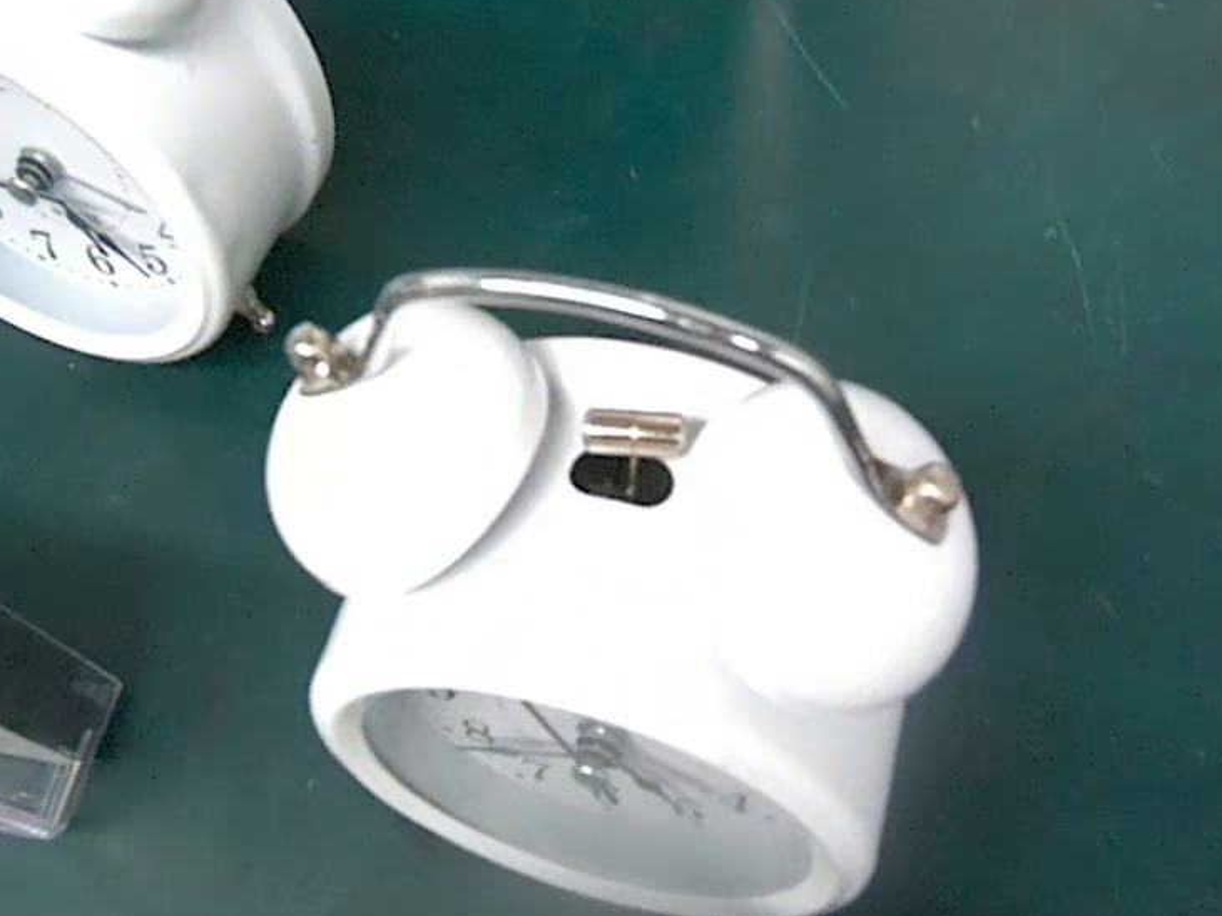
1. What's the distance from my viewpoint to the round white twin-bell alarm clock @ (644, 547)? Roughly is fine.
Approximately 0.13m.
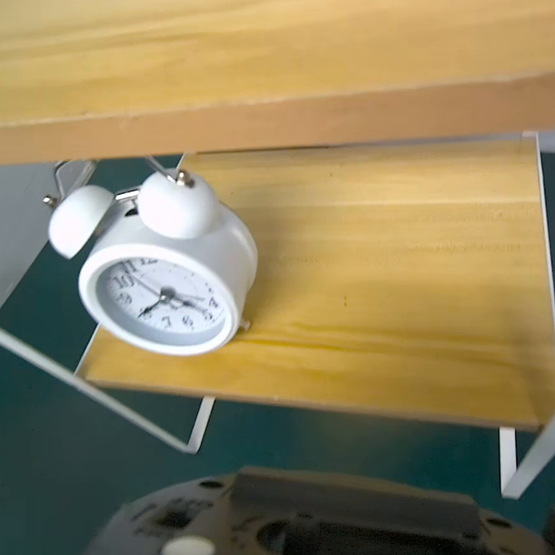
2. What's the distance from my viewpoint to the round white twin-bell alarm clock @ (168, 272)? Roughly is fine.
Approximately 0.22m.
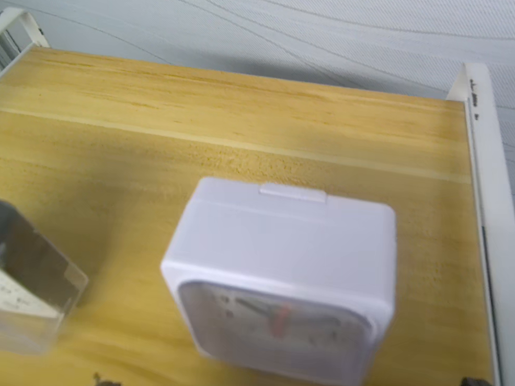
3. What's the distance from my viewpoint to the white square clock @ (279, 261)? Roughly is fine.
Approximately 0.09m.
